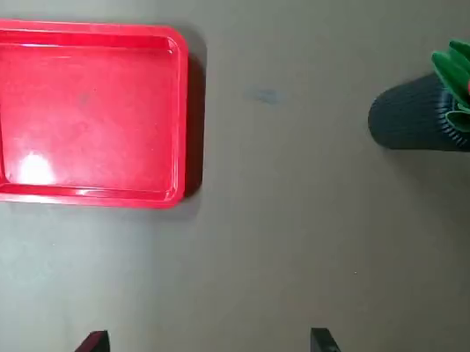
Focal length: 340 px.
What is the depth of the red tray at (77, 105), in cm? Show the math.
True size ≈ 26.2 cm
Opposite edges: (69, 203), (76, 23)
Size in the image = √((76 - 69)² + (203 - 23)²) = 180 px
Distance = focal length · true size / size in the image = 340 · 26.2 / 180 = 49.5 cm
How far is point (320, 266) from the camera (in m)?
0.572
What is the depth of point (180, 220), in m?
0.563
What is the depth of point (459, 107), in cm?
31.7
